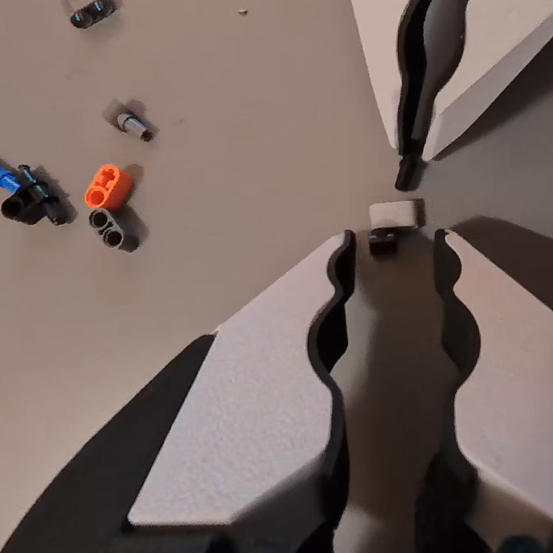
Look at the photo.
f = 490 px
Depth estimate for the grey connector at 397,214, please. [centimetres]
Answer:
15.0cm
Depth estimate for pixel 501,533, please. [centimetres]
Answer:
6.2cm
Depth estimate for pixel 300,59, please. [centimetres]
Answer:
17.1cm
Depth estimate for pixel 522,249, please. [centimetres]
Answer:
14.1cm
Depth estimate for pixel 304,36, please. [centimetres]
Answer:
17.2cm
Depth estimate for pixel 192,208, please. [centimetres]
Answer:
17.6cm
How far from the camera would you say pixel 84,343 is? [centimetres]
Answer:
18.1cm
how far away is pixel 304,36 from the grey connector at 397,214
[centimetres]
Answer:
7.2cm
